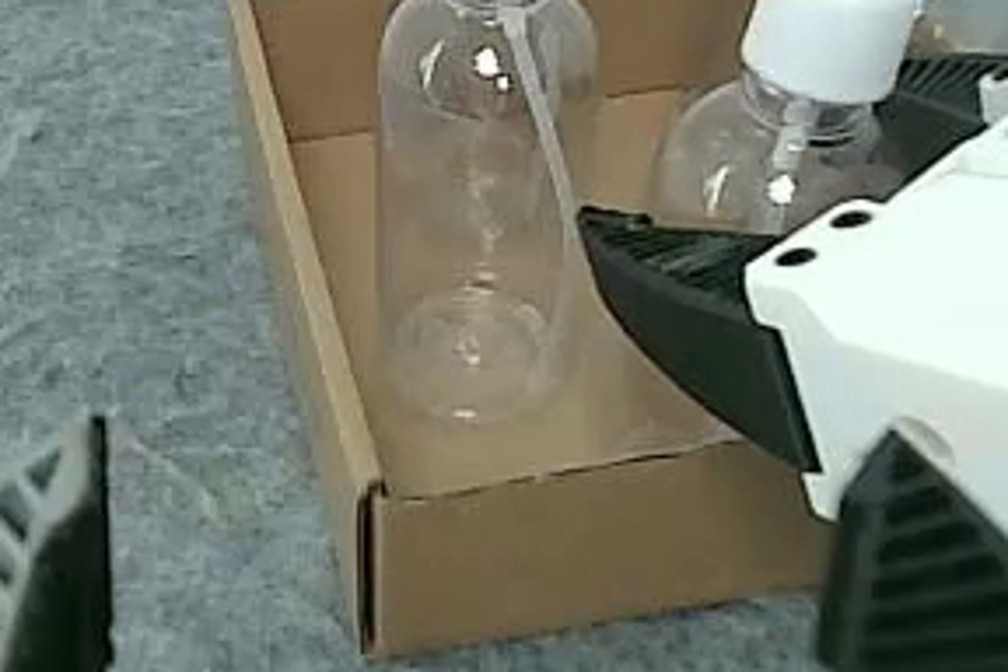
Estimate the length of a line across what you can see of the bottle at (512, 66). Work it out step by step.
Real span ~ 4.0 cm
Edge pixels: (379, 66), (596, 66)
Apparent span = 596 - 379 = 217 px
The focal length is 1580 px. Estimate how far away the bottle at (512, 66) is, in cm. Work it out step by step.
Distance = focal length * real span / apparent span = 1580 * 4.0 / 217 = 29.1 cm
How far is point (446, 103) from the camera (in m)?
0.284
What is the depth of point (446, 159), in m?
0.292
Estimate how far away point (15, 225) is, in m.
0.393
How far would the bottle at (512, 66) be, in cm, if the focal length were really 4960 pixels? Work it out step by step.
Distance = focal length * real span / apparent span = 4960 * 4.0 / 217 = 91.4 cm
